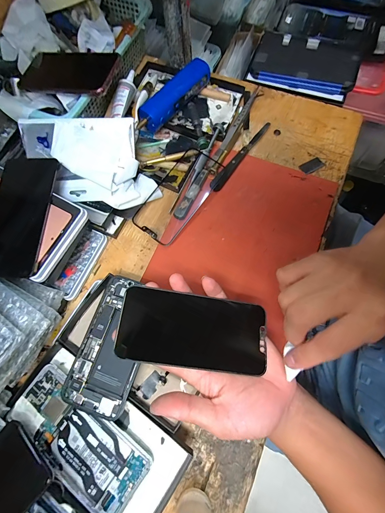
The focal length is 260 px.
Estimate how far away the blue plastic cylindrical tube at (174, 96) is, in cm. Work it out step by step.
Opposite edges: (139, 123), (206, 62)
True span across the line of sight ≈ 14.3 cm
Span in the image = sqrt((206 - 139)^2 + (123 - 62)^2) = 91 px
Depth = focal length * true span / span in the image = 260 * 14.3 / 91 = 40.9 cm
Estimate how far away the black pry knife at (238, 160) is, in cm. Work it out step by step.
Opposite edges: (266, 123), (212, 190)
True span across the line of sight ≈ 13.4 cm
Span in the image = sqrt((266 - 212)^2 + (190 - 123)^2) = 86 px
Depth = focal length * true span / span in the image = 260 * 13.4 / 86 = 40.5 cm
